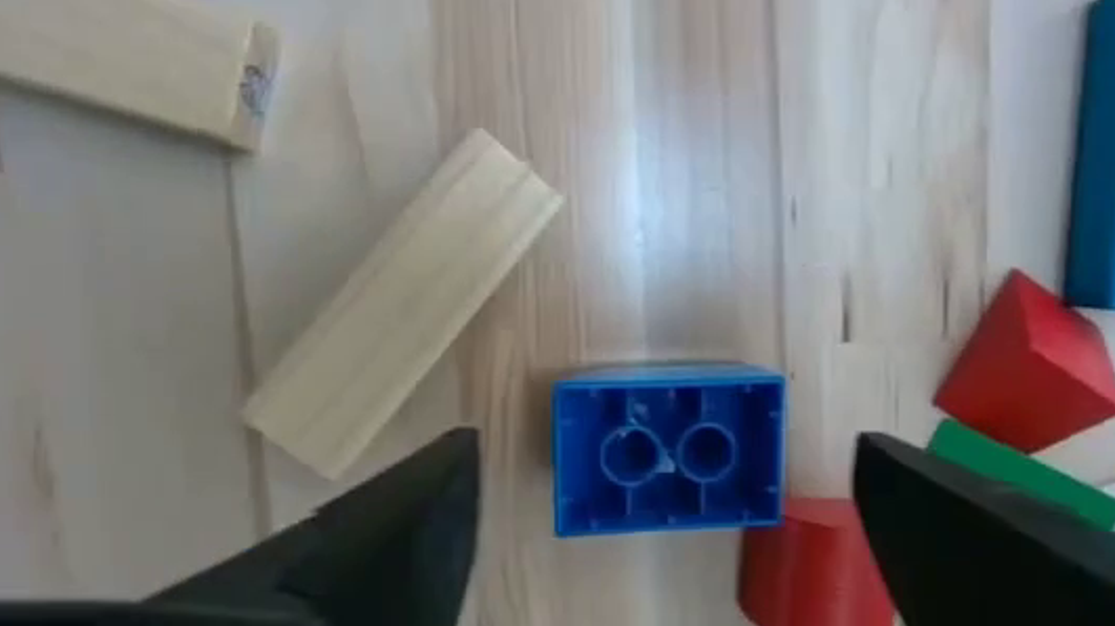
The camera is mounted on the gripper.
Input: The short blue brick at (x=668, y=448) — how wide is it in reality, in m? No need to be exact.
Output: approx. 0.03 meters
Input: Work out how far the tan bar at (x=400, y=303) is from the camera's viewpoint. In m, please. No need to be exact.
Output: approx. 0.14 meters
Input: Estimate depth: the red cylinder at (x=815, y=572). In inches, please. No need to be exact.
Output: approx. 6 inches
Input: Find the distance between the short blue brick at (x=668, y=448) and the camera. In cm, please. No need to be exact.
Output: approx. 14 centimeters
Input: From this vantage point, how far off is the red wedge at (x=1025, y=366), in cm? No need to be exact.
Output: approx. 16 centimeters
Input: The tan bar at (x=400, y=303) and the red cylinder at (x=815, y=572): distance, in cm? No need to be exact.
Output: approx. 11 centimeters
